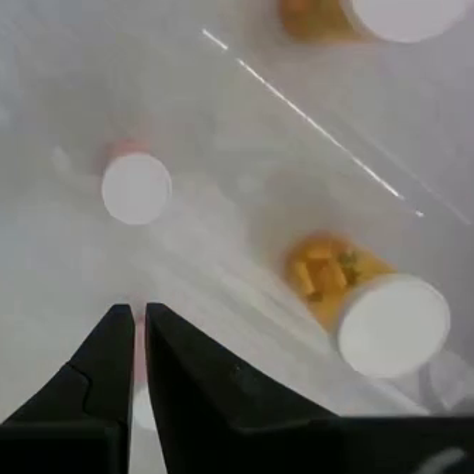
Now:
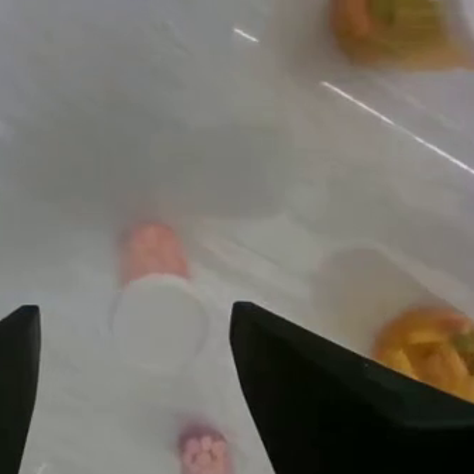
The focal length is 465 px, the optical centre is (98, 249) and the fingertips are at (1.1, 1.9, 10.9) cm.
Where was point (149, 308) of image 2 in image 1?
[130, 173]
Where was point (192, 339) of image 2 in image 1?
[157, 203]
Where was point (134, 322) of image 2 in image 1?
[119, 182]
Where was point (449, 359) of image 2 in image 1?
[335, 271]
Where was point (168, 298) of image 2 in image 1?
[144, 167]
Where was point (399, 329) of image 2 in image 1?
[303, 247]
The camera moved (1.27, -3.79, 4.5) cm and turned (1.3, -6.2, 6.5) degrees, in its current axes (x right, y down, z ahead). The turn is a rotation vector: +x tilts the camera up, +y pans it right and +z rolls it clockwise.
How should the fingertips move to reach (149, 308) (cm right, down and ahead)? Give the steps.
In image 1: (130, 173)
Lens distortion: small
With the camera's turn undone = (130, 173) rotated by (-1.3, 6.2, -6.5) degrees = (172, 177)
Parallax in y = 177 - 308 = -131 px
Pixels from centre = 177 - 249 = -72 px
Depth = (focal length · move down - pixels from centre · move ahead) / parallax = (465 · (-3.79) - (-72) · 4.5) / (-131) = (-1762.35 - (-324)) / (-131) = -1438.35 / (-131) = 11.0 cm
Right of the camera = (x - centre x) · depth / focal length = (149 - 98) · 11.0 / 465 = 1.2 cm
Down from the camera = (y - centre y) · depth / focal length = (308 - 249) · 11.0 / 465 = 1.4 cm
Offset = (right, down, depth) - fingertips = (1.2, 1.4, 11.0) - (1.1, 1.9, 10.9) = (0.1, -0.5, 0.1) cm
Between the fingers? yes
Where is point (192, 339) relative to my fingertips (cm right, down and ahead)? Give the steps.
In image 1: (157, 203)
Lens distortion: small
With the camera's turn undone = (157, 203) rotated by (-1.3, 6.2, -6.5) degrees = (204, 203)
Parallax in y = 203 - 339 = -136 px
Pixels from centre = 203 - 249 = -46 px
Depth = (focal length · move down - pixels from centre · move ahead) / parallax = (465 · (-3.79) - (-46) · 4.5) / (-136) = (-1762.35 - (-207)) / (-136) = -1555.35 / (-136) = 11.4 cm
Right of the camera = (x - centre x) · depth / focal length = (192 - 98) · 11.4 / 465 = 2.3 cm
Down from the camera = (y - centre y) · depth / focal length = (339 - 249) · 11.4 / 465 = 2.2 cm
Offset = (right, down, depth) - fingertips = (2.3, 2.2, 11.4) - (1.1, 1.9, 10.9) = (1.2, 0.3, 0.5) cm
Between the fingers? yes
